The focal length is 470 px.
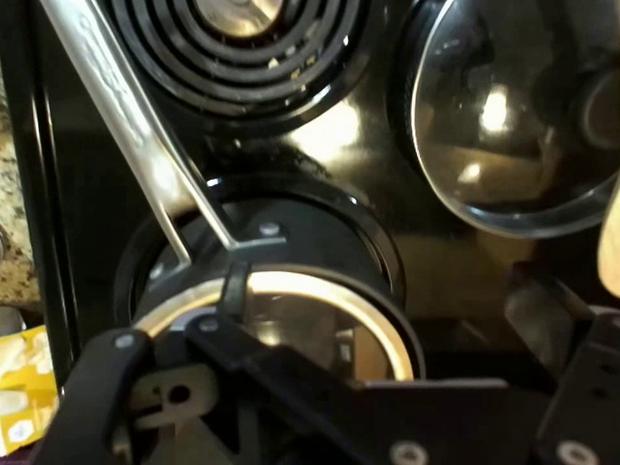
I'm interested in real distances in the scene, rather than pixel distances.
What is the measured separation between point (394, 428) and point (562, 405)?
0.03m

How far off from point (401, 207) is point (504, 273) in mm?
116

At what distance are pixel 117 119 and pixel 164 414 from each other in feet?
0.46

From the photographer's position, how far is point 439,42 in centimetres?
28.7

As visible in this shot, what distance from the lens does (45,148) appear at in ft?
1.04

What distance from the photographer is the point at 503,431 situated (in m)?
0.09

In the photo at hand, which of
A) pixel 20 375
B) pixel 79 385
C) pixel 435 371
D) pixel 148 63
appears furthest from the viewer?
pixel 435 371

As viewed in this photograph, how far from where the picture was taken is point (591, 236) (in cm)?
40.4

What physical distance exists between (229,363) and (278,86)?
0.23 m

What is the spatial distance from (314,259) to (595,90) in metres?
0.18

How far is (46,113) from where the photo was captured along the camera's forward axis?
312 millimetres

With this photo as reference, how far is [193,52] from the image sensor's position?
28.7cm

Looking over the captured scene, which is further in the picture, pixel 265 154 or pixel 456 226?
pixel 456 226

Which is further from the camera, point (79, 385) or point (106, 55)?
point (106, 55)

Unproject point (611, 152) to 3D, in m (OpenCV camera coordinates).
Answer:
(0.172, -0.046, 0.277)

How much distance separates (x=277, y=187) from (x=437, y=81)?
0.12 m

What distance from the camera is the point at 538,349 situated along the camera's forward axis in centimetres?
14.4

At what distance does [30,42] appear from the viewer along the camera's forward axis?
29.0 cm

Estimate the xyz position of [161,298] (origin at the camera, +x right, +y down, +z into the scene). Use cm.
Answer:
(-7.4, 3.3, 23.2)

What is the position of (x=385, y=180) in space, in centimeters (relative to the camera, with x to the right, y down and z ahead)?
(5.8, -4.0, 36.4)

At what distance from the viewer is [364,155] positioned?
353 mm

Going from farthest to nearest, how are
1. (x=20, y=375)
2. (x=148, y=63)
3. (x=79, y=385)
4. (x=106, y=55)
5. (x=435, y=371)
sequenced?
(x=435, y=371) > (x=20, y=375) > (x=148, y=63) > (x=106, y=55) > (x=79, y=385)

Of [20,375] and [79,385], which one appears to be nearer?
[79,385]
